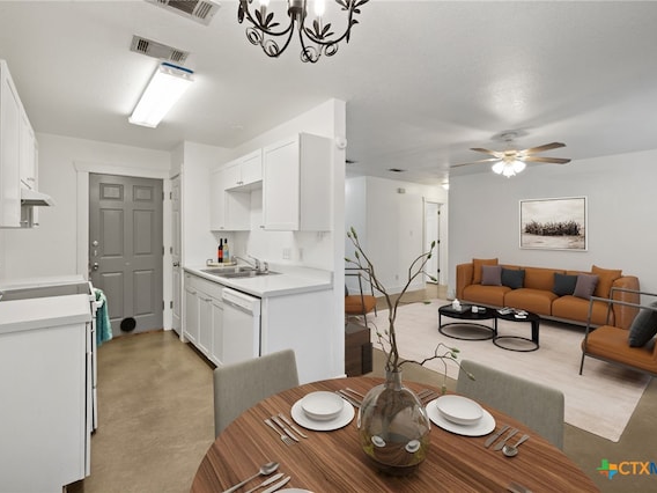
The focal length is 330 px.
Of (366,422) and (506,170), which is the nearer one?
(366,422)

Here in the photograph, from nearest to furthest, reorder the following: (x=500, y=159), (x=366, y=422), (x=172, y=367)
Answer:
(x=366, y=422), (x=172, y=367), (x=500, y=159)

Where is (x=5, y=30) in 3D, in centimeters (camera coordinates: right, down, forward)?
(-186, -124, 190)

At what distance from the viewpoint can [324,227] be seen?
2.90 meters

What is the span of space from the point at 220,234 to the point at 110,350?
1.85 meters

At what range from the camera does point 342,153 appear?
295cm

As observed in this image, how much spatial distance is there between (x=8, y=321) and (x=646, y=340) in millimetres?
4487

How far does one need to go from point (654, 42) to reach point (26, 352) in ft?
12.6

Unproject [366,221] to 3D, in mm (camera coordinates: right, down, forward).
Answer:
(758, -503, 6732)

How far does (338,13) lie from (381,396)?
1.83m

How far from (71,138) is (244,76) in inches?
115

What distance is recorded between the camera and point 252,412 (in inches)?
47.2

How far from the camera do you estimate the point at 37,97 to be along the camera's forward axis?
285 cm

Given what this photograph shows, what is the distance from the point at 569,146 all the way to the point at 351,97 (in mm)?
3377

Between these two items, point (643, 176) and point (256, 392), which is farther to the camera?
point (643, 176)

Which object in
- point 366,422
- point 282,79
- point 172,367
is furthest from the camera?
point 172,367

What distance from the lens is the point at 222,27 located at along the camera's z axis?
1877 mm

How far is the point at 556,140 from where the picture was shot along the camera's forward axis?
13.6 ft

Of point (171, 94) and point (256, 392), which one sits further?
point (171, 94)

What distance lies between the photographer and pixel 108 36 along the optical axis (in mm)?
1966

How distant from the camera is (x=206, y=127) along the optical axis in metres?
3.65

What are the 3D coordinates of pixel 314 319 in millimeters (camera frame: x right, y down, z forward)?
(-122, 619, 2808)

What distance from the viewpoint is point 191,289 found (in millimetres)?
3918
